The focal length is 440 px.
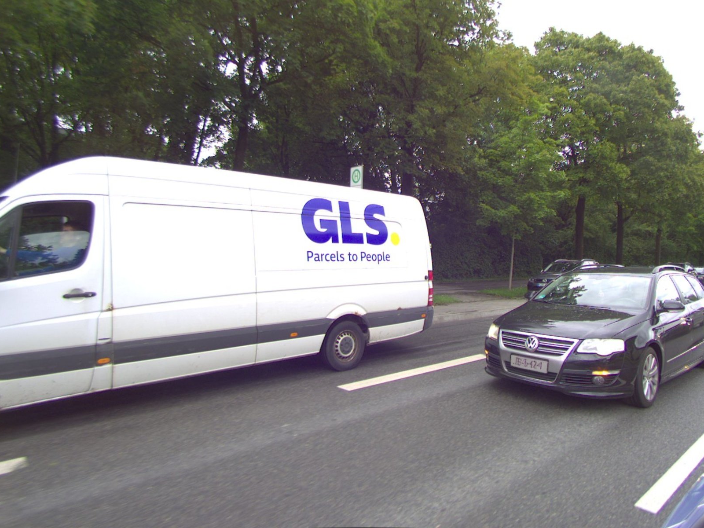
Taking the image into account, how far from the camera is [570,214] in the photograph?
40.8 m

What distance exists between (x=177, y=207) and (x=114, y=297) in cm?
110

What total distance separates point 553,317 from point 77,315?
15.9ft

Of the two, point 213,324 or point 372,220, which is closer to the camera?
point 213,324

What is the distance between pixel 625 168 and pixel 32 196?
22886 millimetres

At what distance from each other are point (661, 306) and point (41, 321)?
6.36m

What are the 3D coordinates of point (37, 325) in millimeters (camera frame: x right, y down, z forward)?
(-2776, 519, 3954)

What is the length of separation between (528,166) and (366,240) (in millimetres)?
16967

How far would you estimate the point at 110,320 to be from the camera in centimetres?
430

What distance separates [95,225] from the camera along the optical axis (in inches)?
180

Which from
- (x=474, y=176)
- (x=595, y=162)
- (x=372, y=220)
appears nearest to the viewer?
(x=372, y=220)

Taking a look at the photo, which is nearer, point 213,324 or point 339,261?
point 213,324

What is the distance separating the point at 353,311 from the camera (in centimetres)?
617

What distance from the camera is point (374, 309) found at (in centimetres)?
647

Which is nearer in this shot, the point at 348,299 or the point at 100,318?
the point at 100,318

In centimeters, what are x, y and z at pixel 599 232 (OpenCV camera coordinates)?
(2070, -254, 3573)

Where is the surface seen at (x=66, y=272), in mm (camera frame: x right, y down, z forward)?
(-2613, 75, 4090)

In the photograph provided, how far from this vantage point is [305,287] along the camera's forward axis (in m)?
5.73

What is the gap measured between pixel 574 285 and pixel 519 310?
72.4 inches

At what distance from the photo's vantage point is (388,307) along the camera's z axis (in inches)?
261

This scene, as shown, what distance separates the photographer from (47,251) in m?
4.20

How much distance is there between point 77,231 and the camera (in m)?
4.17

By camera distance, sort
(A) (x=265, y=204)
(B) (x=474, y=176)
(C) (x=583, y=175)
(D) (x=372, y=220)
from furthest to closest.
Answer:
(C) (x=583, y=175)
(B) (x=474, y=176)
(D) (x=372, y=220)
(A) (x=265, y=204)
